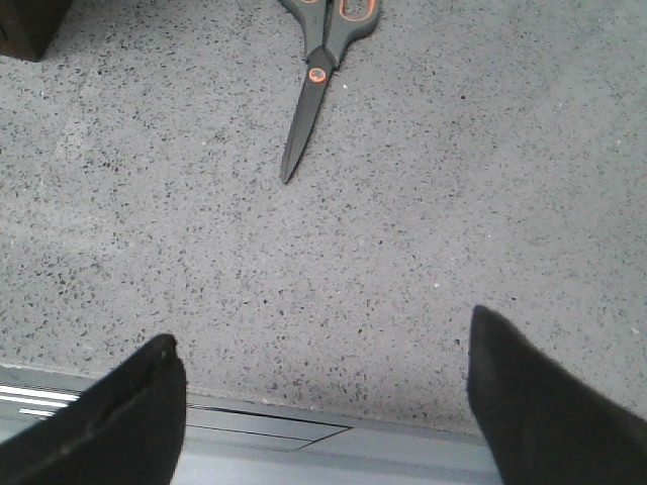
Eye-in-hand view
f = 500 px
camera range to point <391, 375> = 24.9 cm.
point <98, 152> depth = 27.6 cm.
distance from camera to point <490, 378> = 10.4 cm.
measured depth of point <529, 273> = 28.8 cm.
